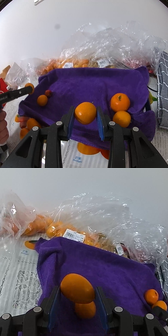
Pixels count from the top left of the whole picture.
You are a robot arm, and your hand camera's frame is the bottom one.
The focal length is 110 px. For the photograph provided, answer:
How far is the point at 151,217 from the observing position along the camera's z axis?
1.498 ft

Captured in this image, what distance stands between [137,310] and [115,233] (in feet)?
0.846

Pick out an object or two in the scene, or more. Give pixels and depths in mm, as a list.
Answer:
- purple towel (101, 269): 271 mm
- oval kumquat (77, 288): 107 mm

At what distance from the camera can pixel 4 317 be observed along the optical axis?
0.054 metres

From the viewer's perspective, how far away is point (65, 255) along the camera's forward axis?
24.4 cm

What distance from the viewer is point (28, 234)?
0.256 metres

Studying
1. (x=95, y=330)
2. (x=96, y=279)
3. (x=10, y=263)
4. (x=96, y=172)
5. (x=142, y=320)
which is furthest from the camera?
(x=96, y=172)

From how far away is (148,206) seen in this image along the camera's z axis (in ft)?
1.378

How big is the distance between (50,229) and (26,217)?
0.078m

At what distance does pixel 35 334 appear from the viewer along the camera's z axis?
4.5 centimetres

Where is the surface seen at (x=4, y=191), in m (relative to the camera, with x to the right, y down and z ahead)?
(-0.267, -0.223, 0.256)

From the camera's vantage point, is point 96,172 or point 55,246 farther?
point 96,172

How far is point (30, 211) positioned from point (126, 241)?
0.324 m

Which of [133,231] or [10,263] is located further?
[133,231]

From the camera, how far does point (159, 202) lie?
413 mm

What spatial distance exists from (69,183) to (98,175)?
108 mm

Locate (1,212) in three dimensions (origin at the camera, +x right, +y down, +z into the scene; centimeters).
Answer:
(-18.0, -9.3, 17.7)

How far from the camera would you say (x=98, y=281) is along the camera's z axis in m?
0.230
